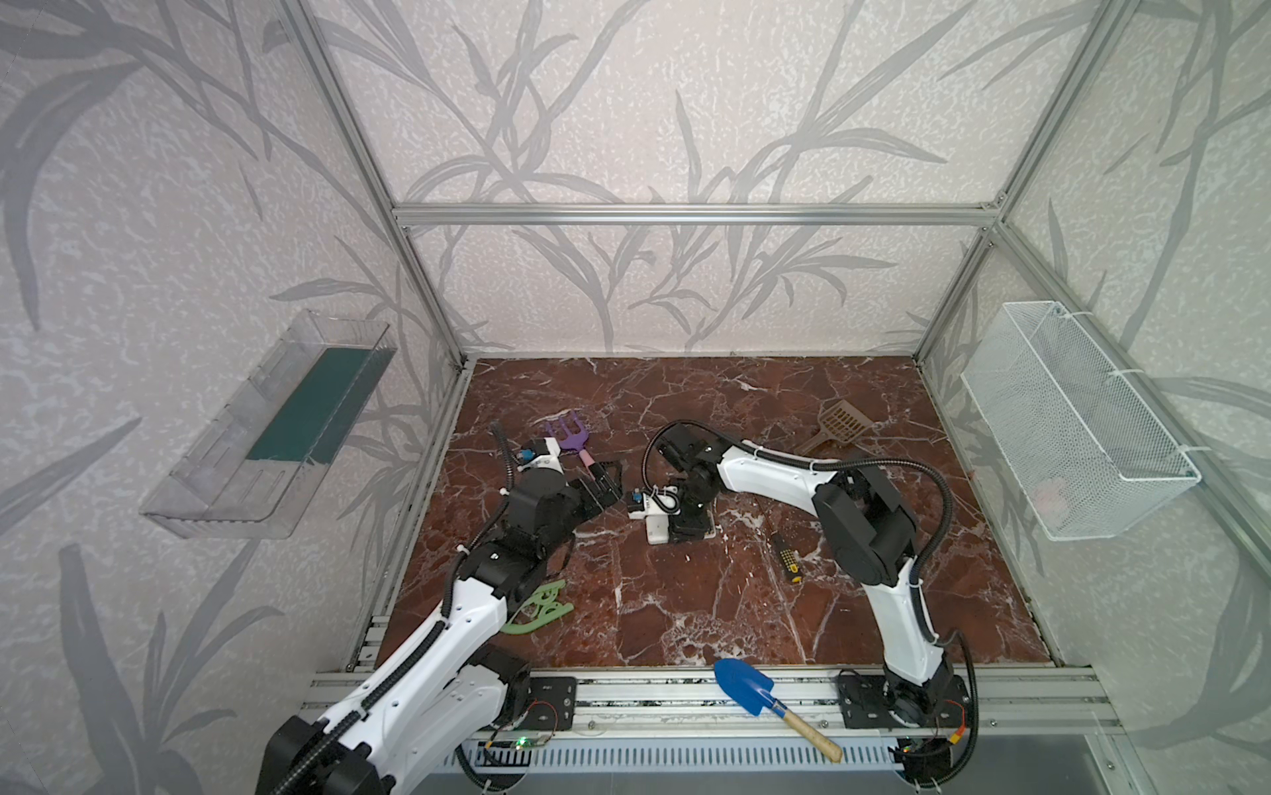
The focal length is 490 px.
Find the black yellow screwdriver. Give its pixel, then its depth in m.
(788, 558), 0.888 m
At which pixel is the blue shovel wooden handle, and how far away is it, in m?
(751, 688), 0.769 m
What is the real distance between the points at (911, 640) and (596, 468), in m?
0.471
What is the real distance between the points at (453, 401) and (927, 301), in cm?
117.5
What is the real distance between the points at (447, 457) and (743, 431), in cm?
65.2
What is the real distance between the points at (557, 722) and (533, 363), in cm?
79.1
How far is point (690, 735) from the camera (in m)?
0.736
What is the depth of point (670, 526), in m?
0.851
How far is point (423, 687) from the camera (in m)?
0.462
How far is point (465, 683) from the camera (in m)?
0.613
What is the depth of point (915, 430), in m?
1.114
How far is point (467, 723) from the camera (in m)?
0.581
